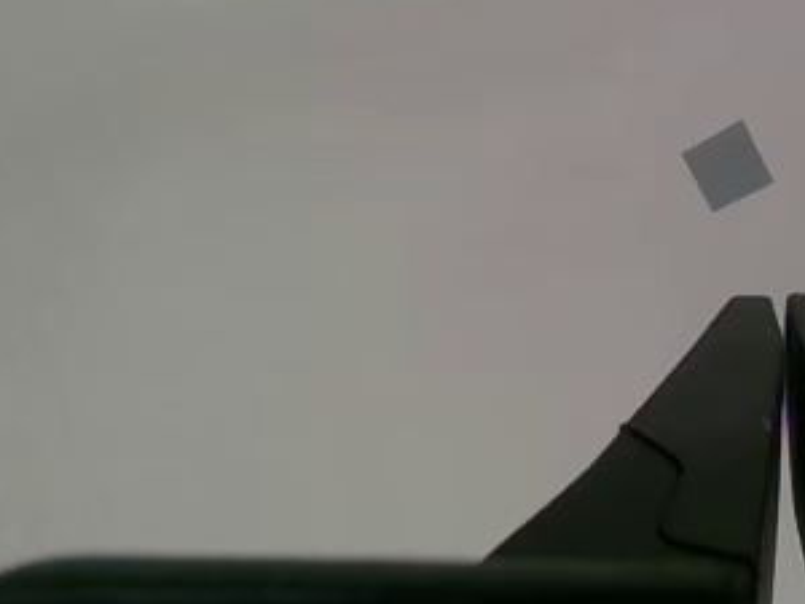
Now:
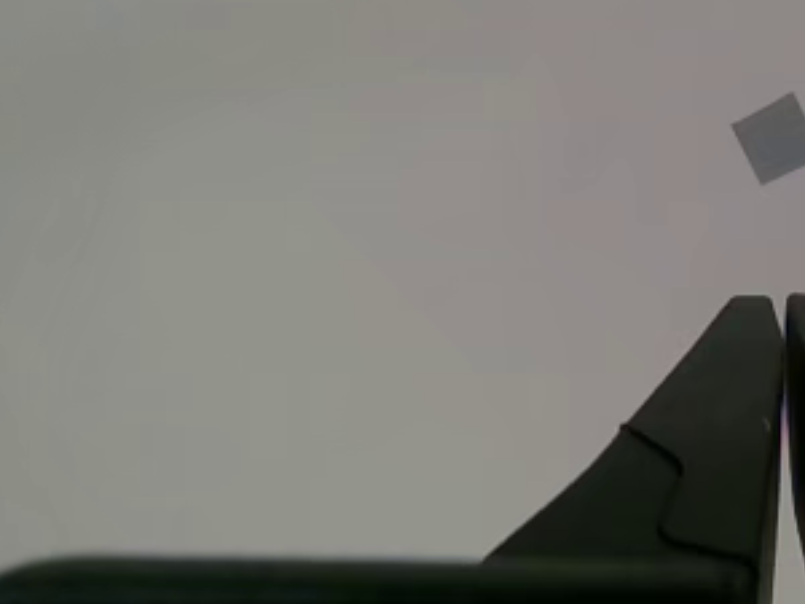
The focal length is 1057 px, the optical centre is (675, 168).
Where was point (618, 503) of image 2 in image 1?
on the gripper
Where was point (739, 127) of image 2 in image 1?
[690, 155]
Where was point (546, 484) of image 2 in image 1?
[508, 515]
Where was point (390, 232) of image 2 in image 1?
[350, 268]
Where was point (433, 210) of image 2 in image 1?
[392, 245]
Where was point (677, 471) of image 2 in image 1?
on the gripper
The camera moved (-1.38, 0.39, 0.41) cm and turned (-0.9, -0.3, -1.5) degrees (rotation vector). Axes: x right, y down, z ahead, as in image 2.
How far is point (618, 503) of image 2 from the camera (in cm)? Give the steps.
Same point in image 1: it moves with the camera, so can't triangulate
Depth ~ 6.2 cm
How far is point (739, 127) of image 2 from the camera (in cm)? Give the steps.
Same point in image 1: (690, 155)
Lens distortion: small
Corrected for the turn = (690, 155) rotated by (0.9, 0.3, 1.5) degrees = (696, 139)
Shift in x = 696 - 739 = -43 px
Pixels from centre = 696 - 675 = 21 px
Depth = (focal length * move right - pixels from centre * move ahead) / shift = (1057 * (-1.38) - 21 * 0.41) / (-43) = (-1458.66 - 8.61) / (-43) = -1467.27 / (-43) = 34.1 cm
